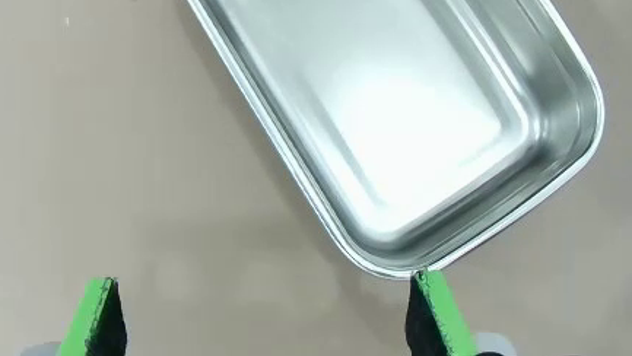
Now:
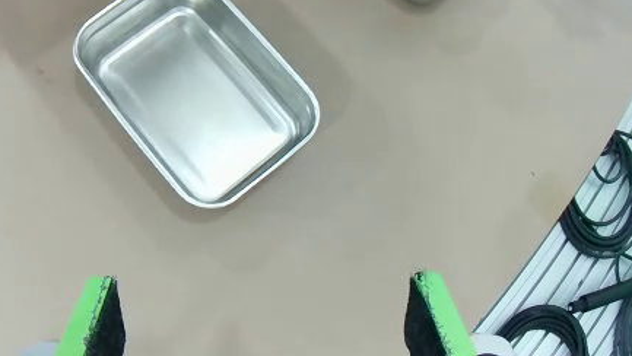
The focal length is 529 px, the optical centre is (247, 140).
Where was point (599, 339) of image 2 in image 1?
out of view
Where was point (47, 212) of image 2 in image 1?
[104, 213]
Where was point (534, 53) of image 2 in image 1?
out of view
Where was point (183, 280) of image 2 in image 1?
out of view
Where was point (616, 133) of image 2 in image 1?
out of view
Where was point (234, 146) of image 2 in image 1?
[434, 146]
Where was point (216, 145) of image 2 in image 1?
[405, 139]
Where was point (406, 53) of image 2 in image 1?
out of view
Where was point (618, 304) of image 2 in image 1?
out of view
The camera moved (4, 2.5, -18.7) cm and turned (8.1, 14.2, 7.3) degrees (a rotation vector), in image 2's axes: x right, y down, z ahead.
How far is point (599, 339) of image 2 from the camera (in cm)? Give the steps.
In image 1: out of view, so can't triangulate
Depth ~ 55.7 cm
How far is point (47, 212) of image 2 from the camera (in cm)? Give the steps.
In image 1: (104, 213)
Lens distortion: too large to triangulate
Depth ~ 41.1 cm
